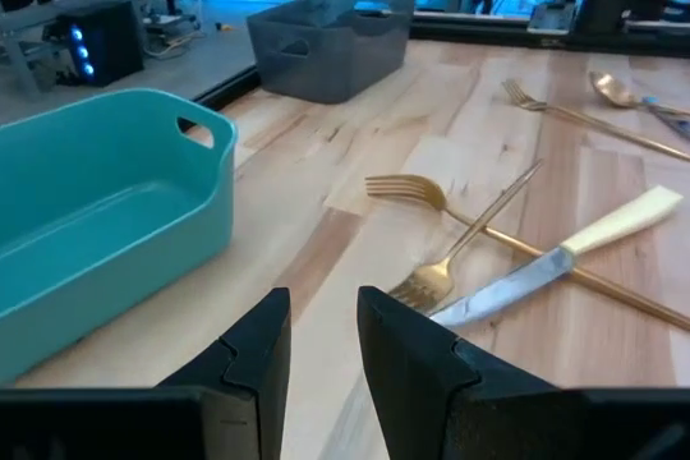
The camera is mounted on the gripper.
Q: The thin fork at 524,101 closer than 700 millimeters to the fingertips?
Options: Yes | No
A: Yes
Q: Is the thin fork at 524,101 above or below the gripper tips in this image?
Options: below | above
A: above
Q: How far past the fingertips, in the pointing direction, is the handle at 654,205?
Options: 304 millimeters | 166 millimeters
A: 166 millimeters
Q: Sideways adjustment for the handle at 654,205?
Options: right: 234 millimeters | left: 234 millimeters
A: right: 234 millimeters
